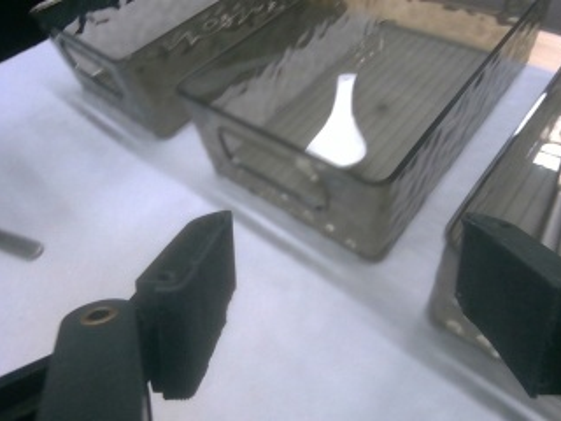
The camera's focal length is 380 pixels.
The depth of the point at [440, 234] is 24 cm.
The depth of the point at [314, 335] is 21 cm.
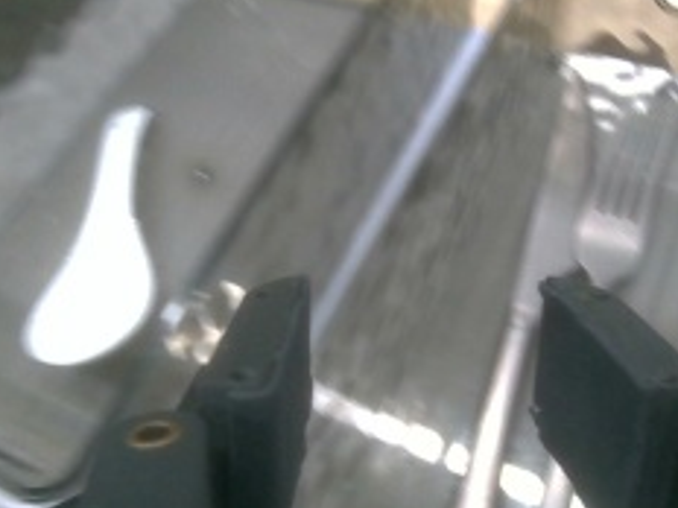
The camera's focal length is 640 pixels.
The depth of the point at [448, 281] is 23 cm.
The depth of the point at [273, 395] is 7 cm.
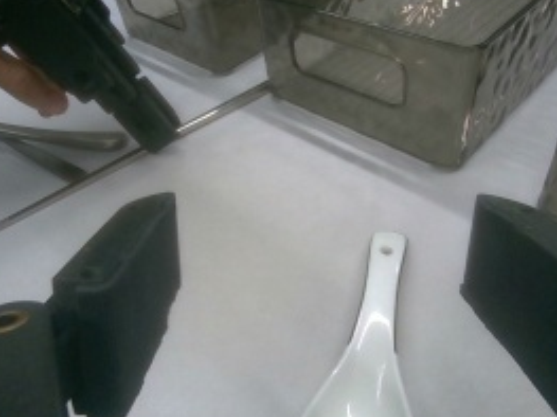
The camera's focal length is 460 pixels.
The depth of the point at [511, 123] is 28 cm.
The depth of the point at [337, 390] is 18 cm.
